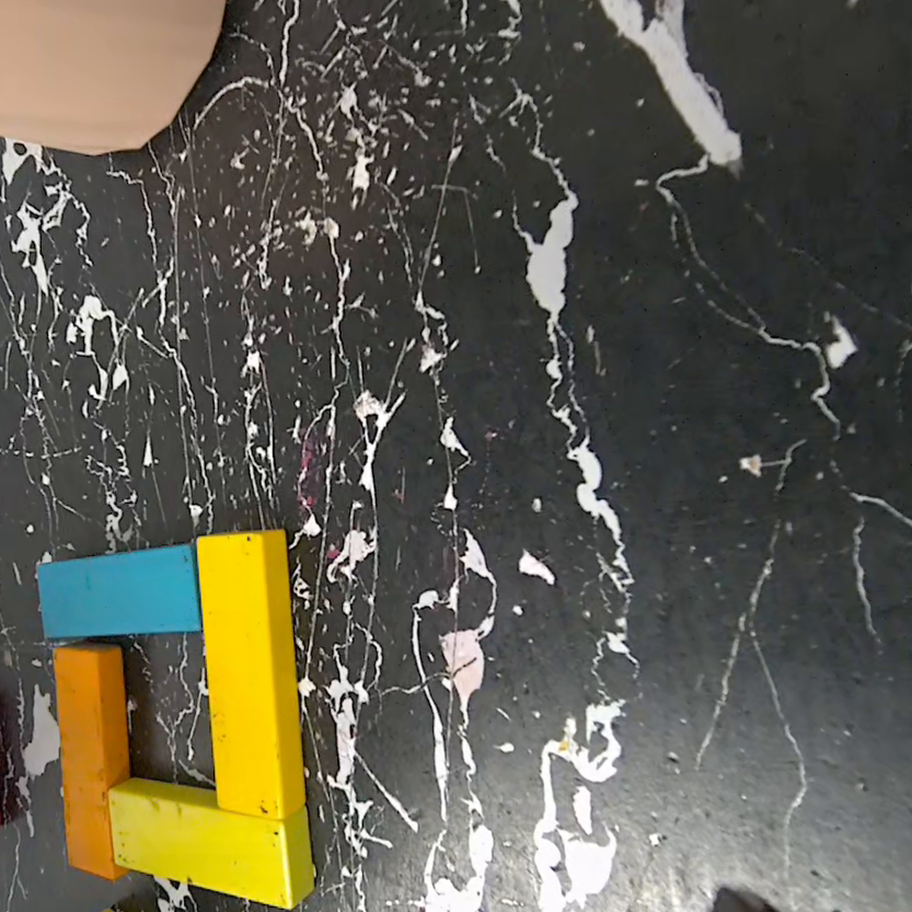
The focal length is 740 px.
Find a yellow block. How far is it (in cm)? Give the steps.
Position in the image: (180, 837)
Opposite edges: (203, 887), (218, 801)
Size in pixels = √((218 - 203)² + (887 - 801)²) = 87 px
True size ≈ 3.2 cm
Distance from the camera = focal length · true size / size in pixels = 740 · 3.2 / 87 = 27.2 cm
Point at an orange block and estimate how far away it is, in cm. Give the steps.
Position in the image: (84, 662)
Opposite edges: (88, 644), (99, 875)
Size in pixels = √((99 - 88)² + (875 - 644)²) = 231 px
True size ≈ 8.9 cm
Distance from the camera = focal length · true size / size in pixels = 740 · 8.9 / 231 = 28.5 cm
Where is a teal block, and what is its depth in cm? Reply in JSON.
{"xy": [120, 595], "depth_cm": 28.2}
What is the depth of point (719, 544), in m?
0.184
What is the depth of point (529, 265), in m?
0.205
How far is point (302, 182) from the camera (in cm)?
24.3
